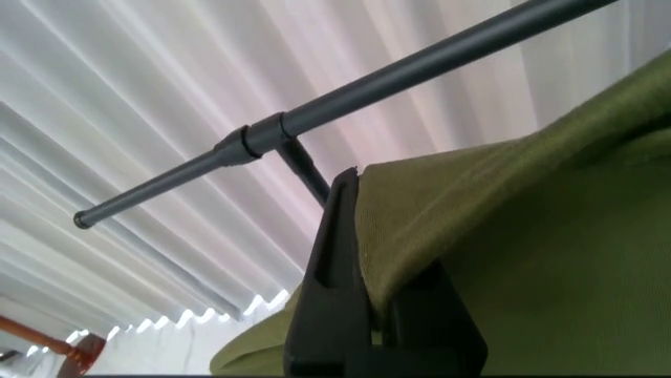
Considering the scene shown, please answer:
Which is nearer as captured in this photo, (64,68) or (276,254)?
(64,68)

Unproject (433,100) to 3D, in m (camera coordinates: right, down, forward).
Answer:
(0.287, -0.253, 0.947)

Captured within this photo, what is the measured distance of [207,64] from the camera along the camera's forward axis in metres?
0.961

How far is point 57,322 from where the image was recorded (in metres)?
2.212

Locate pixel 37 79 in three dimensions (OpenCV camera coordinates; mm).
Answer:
(-905, -343, 1035)

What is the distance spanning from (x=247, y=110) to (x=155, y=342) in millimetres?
1740

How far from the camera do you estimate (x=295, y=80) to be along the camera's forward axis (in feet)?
3.172

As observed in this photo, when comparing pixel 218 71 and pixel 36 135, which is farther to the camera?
pixel 36 135

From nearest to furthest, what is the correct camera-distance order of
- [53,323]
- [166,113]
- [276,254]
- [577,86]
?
[577,86] → [166,113] → [276,254] → [53,323]

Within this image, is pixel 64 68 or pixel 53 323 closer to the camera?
pixel 64 68

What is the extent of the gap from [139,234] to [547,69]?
162.1 centimetres

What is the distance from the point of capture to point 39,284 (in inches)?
73.61

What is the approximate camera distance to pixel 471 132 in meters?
1.010

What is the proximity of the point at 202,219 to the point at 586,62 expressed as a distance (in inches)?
53.83

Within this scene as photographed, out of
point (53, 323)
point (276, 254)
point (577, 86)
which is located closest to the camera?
point (577, 86)

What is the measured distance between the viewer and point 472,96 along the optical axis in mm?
947

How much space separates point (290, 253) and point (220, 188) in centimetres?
42.8

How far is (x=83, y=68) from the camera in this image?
3.305 feet

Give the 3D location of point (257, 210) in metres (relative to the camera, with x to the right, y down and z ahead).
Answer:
(-0.291, 0.079, 1.340)

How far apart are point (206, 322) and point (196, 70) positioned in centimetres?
150.5

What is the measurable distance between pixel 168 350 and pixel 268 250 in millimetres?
1043

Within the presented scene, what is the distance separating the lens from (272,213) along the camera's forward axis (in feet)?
4.520

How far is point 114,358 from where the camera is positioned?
2.148 m
